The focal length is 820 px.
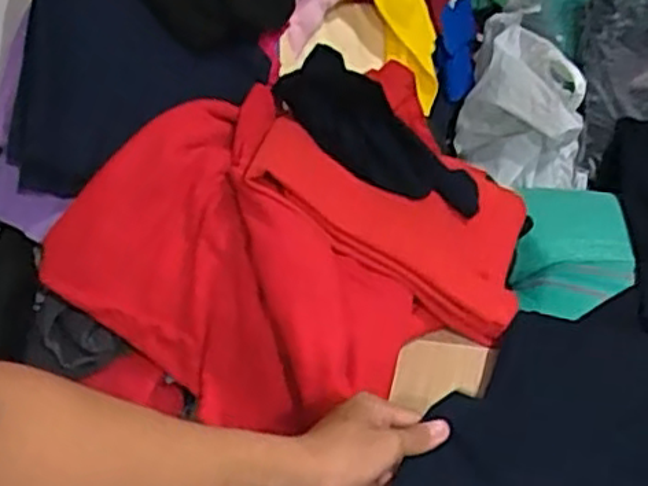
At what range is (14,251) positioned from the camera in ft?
3.028

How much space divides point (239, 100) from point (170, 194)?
157mm

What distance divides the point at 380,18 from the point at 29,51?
547mm

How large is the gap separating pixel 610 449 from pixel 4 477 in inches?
19.25

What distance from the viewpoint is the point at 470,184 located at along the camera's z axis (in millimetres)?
1080

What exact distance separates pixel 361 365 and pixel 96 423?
0.441m

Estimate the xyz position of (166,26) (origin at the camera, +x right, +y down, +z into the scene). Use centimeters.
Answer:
(-17.8, -24.4, 92.1)

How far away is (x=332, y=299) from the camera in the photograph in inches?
31.18

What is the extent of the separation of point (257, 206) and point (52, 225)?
23.0cm

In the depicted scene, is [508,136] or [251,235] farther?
[508,136]

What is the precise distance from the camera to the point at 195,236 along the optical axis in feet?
2.904

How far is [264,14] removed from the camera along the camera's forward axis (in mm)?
1012

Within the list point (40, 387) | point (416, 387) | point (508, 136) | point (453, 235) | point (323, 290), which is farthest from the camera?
point (508, 136)

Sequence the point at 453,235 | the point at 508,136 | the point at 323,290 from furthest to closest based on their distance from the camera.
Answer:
the point at 508,136 → the point at 453,235 → the point at 323,290

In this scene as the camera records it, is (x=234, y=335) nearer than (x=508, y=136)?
Yes

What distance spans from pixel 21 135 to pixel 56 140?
0.038m

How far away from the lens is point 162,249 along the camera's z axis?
89.3 cm

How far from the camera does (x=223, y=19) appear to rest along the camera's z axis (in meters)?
0.955

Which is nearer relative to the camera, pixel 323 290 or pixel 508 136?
pixel 323 290

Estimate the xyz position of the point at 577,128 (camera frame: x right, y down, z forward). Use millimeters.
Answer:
(436, -197, 1403)

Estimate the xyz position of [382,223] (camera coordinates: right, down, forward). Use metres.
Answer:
(0.071, -0.024, 0.987)

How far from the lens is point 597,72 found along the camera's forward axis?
157.0 centimetres

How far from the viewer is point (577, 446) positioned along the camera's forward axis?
699mm
